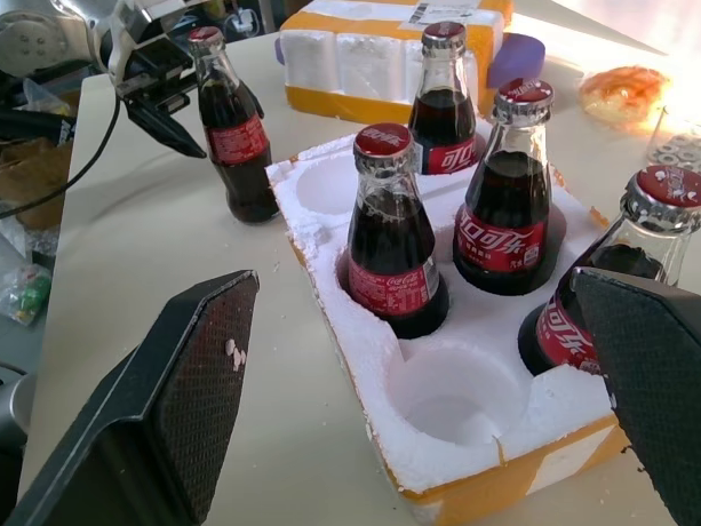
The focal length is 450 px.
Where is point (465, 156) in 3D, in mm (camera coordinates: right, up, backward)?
(85, 79, -332)

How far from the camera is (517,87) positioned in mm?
223

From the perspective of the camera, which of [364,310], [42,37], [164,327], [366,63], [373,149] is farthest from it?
[366,63]

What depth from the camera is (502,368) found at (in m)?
0.25

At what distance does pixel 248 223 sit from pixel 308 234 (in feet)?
0.58

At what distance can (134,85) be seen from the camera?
39.6 cm

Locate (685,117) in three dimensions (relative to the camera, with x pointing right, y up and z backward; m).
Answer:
(0.350, 0.152, -0.467)

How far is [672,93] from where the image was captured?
495 mm

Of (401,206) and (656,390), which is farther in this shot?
(401,206)

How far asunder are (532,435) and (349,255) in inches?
5.08

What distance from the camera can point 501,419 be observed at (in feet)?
0.75

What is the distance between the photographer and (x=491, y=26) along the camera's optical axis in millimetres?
488

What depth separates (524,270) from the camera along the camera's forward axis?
10.73 inches

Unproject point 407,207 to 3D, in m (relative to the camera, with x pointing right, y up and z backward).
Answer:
(0.028, 0.027, -0.223)

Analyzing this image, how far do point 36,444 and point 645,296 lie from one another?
39.3 cm

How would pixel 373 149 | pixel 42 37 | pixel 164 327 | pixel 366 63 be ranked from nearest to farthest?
pixel 164 327 < pixel 373 149 < pixel 42 37 < pixel 366 63

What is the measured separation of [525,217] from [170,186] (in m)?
0.41

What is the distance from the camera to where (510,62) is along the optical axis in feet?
1.75

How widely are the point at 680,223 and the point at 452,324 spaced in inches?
5.25

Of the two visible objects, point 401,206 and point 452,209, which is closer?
point 401,206

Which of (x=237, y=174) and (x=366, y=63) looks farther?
(x=366, y=63)

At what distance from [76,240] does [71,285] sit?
67mm

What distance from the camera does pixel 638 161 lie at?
0.46m
